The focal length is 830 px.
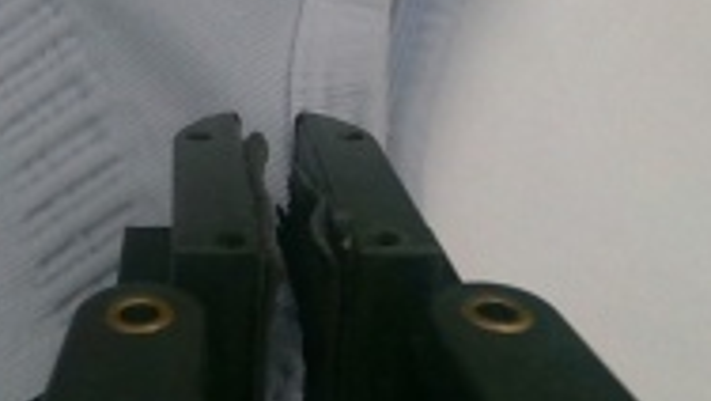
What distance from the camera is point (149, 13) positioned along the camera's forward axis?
96 millimetres

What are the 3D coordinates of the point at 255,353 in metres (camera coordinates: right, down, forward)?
(-0.009, 0.014, 0.076)

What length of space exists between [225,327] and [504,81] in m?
0.137

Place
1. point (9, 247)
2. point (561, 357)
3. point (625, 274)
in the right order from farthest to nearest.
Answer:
1. point (625, 274)
2. point (9, 247)
3. point (561, 357)

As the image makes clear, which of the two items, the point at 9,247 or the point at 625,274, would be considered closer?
the point at 9,247

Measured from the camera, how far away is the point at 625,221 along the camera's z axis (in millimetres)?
186

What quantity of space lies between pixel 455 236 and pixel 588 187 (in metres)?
0.038

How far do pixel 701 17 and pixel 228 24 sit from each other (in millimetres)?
182

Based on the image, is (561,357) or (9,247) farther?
(9,247)

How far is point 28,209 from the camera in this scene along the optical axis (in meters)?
0.090

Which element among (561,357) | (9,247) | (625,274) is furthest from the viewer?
(625,274)

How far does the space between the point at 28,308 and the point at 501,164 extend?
0.383 feet

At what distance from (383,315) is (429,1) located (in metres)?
0.106

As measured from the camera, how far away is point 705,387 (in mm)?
169

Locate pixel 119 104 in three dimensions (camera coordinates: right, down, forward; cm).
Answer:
(-2.8, -1.1, 9.5)

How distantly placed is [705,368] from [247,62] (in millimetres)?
117

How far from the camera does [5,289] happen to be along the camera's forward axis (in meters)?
0.087

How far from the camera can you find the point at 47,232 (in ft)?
0.296

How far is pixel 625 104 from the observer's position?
0.208 metres

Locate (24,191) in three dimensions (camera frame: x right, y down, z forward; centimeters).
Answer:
(-3.8, -0.1, 9.1)

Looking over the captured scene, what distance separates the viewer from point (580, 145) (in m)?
0.194

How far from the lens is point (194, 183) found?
0.270 feet
